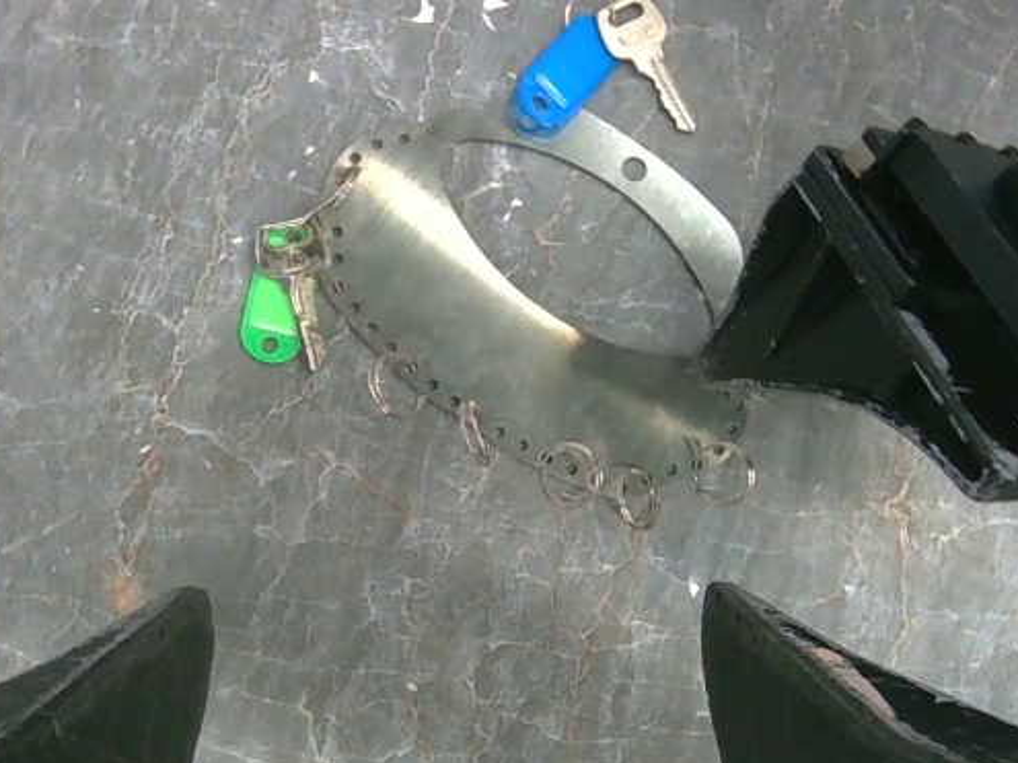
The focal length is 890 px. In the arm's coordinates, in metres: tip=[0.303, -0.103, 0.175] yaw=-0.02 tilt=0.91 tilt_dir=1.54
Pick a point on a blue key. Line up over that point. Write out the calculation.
Blue key: at (574, 66)
Where the gripper would land: (446, 563)
Error right in the picture ≈ 0.046 m
Error up in the picture ≈ 0.174 m
Picture right, in the arm's axes = (cos(yaw), sin(yaw)) = (cos(-0.02), sin(-0.02)) = (1.000, -0.020)
Picture up, in the arm's axes = (-sin(yaw), cos(yaw)) = (0.020, 1.000)
Move = error right × picture right + error up × picture up = 0.046 × (1.000, -0.020) + 0.174 × (0.020, 1.000) = (0.049, 0.173) m
Target = tip + move = (0.303, -0.103) + (0.049, 0.173) = (0.352, 0.070) m
Distance to move = √(0.049² + 0.173²) = 0.180 m
Lined up before the move (within 0.02 m)? 0.180 ≥ 0.02, so no
